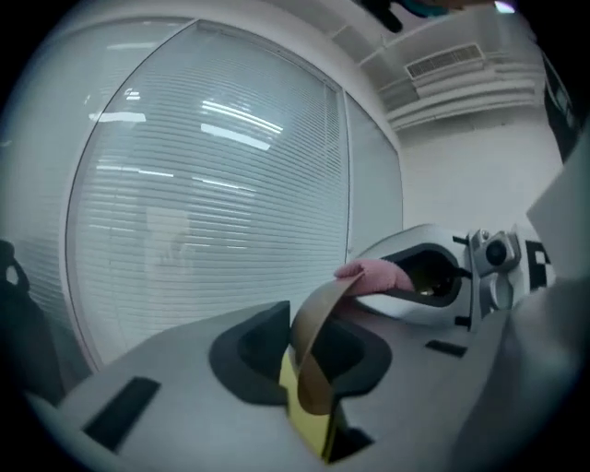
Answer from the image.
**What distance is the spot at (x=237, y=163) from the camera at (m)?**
0.391 metres.

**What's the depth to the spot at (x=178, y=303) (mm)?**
300 millimetres.

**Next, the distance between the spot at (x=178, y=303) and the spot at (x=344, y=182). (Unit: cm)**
84.1 centimetres.

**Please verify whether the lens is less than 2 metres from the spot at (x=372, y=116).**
Yes.

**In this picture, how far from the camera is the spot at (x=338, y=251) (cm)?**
65.2 centimetres.

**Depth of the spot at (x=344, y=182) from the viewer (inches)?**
26.8 inches.

